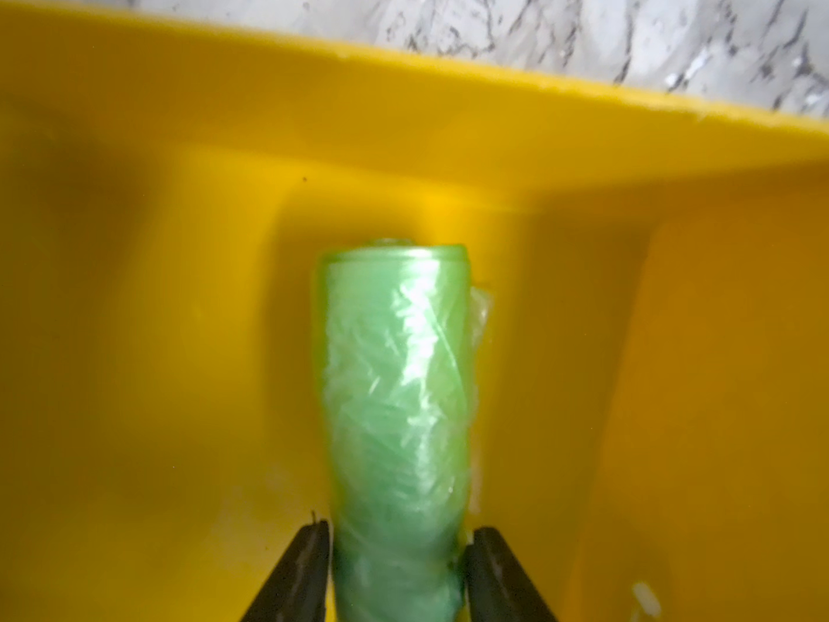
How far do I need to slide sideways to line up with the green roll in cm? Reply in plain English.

Seen from the wrist camera, the green roll is offset from the fingertips by 0.2 centimeters right.

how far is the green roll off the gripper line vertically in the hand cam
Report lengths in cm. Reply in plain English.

Viewed through the wrist-mounted camera, the green roll is displaced vertically from the gripper's boresight by 1.9 centimeters up.

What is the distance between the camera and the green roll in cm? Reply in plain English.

The depth at the green roll is 7.6 centimeters.

